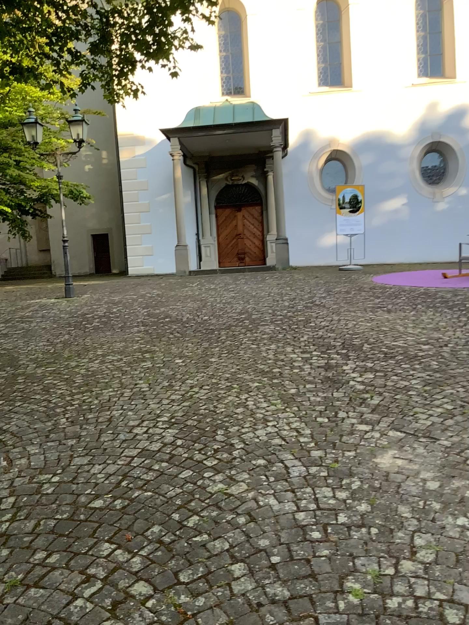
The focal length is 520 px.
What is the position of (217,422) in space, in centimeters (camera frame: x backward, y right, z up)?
(-336, -10, -75)

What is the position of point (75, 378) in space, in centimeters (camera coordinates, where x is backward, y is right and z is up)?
(-457, -138, -64)

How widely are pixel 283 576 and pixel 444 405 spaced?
1.99m

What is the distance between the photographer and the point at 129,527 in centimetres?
223

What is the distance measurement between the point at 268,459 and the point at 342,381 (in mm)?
1449

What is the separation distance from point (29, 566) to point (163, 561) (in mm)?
528

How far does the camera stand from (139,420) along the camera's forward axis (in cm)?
347

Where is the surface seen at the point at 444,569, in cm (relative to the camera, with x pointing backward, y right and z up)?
(-186, 75, -94)

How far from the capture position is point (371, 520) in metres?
2.17

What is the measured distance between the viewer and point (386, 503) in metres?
2.30

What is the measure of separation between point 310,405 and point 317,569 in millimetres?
1744

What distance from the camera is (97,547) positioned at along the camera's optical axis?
6.93 ft

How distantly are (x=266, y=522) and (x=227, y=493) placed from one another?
0.30m

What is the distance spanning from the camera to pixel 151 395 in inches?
157

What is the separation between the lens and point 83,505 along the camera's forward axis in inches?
95.6

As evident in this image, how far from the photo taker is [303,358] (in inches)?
186

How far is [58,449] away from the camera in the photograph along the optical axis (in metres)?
3.06
